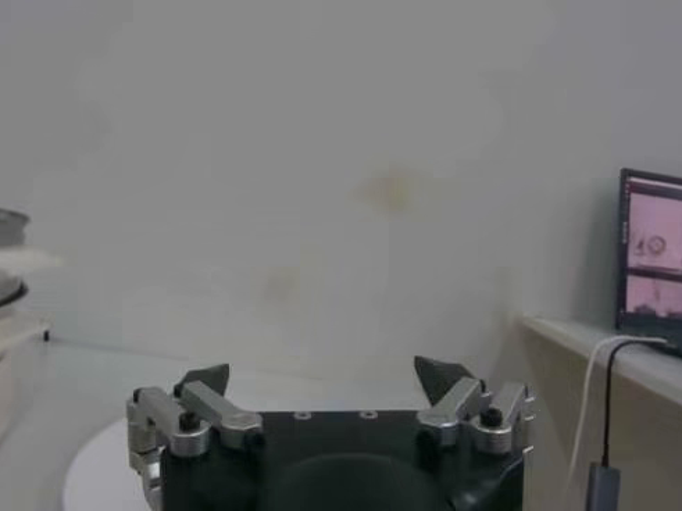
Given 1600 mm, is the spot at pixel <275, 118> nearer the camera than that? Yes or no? Yes
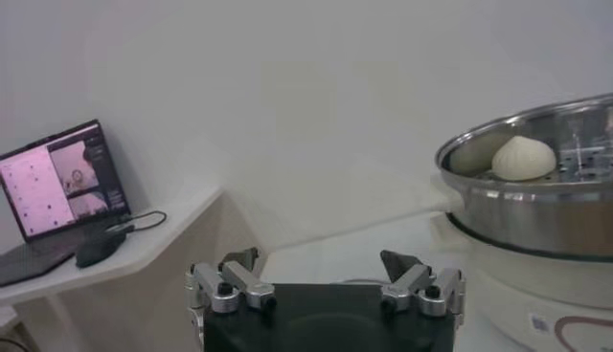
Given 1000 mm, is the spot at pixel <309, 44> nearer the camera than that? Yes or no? Yes
